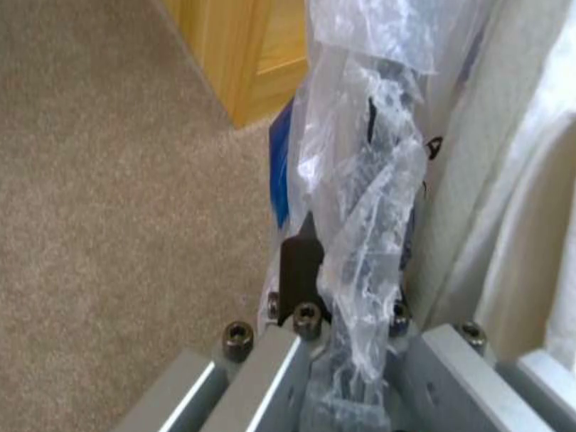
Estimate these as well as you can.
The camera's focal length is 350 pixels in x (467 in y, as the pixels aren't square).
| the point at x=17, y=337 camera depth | 39 centimeters |
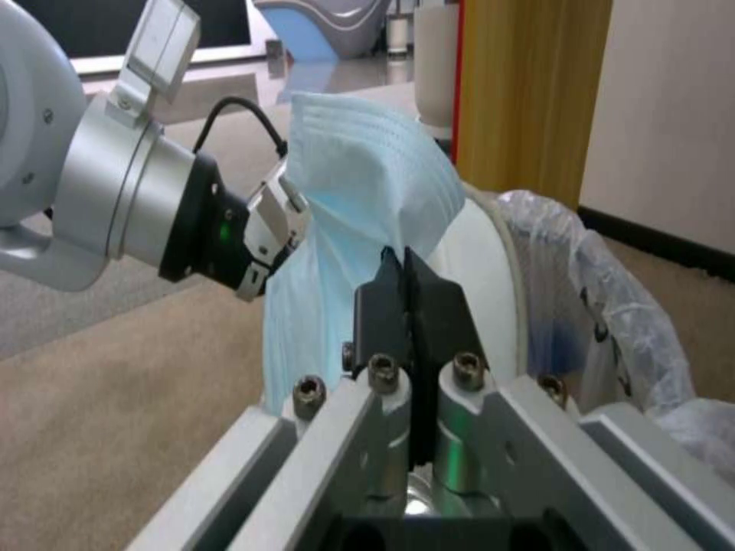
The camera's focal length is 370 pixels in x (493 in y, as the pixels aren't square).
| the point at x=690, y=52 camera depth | 81 centimeters |
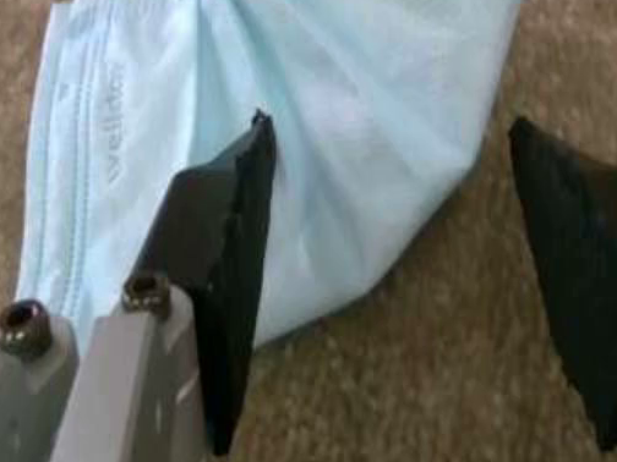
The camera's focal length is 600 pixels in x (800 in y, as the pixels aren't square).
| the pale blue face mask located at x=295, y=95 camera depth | 13 centimeters |
